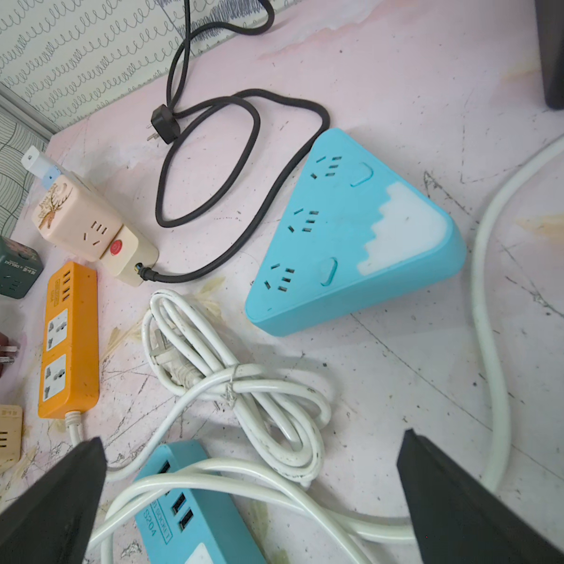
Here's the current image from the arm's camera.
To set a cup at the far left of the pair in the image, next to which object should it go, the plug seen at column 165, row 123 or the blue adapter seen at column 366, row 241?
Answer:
The plug
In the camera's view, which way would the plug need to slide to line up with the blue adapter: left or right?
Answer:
Right
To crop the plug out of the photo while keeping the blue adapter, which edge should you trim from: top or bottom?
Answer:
Top
